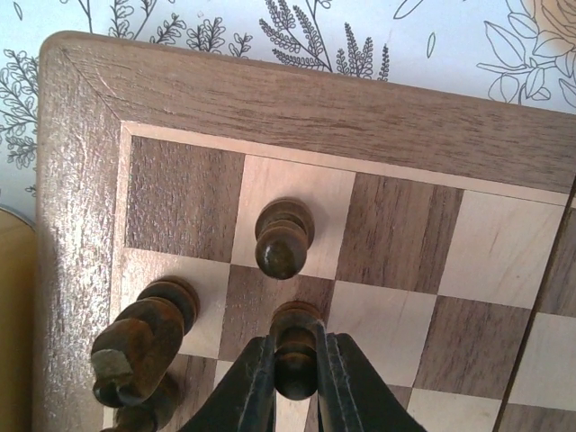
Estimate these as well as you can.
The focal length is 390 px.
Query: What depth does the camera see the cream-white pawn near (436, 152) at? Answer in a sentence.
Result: I can't answer that: there isn't a cream-white pawn in the photo.
Query: Depth of the spot at (366, 23) from the viewer? Tell me briefly.
Result: The depth is 11.7 cm.
Query: Quick sanity check: the dark pawn near (297, 319) more than 20 cm out from the camera?
Result: No.
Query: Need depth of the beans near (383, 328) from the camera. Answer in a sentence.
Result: I'd need a view that shows the beans, and this one doesn't.
